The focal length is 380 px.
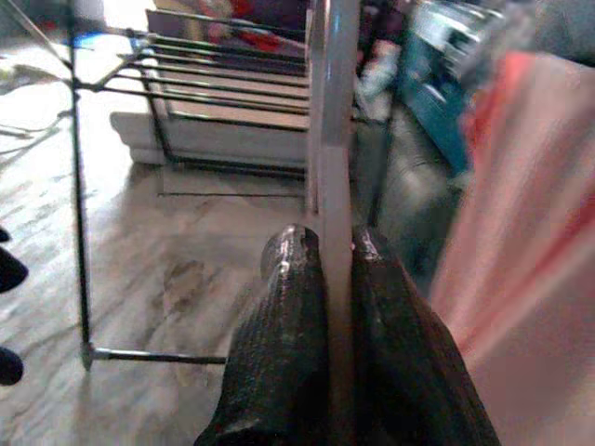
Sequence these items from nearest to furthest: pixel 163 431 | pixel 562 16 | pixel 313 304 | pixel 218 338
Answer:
pixel 313 304, pixel 562 16, pixel 163 431, pixel 218 338

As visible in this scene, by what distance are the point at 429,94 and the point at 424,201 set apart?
0.309m

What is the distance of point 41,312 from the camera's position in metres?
0.860

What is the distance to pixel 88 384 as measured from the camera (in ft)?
2.477

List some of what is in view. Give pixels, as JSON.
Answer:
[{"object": "pale hanger", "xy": [331, 138]}]

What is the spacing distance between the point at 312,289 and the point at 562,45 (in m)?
0.622

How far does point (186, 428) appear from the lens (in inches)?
28.26

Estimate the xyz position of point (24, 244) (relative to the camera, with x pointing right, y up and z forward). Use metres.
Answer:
(-0.730, -0.067, 1.007)

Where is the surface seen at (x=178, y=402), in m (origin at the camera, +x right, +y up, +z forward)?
(-0.238, -0.366, 0.751)

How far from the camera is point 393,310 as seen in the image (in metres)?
0.062

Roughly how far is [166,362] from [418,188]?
640 millimetres

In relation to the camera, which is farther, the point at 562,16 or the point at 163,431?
the point at 163,431

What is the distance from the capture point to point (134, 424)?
71.0 cm

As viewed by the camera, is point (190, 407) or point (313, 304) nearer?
point (313, 304)

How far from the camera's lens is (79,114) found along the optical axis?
65.0 cm

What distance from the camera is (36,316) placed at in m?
0.852

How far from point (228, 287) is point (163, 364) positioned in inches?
9.74

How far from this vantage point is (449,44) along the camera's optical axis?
2.605 ft
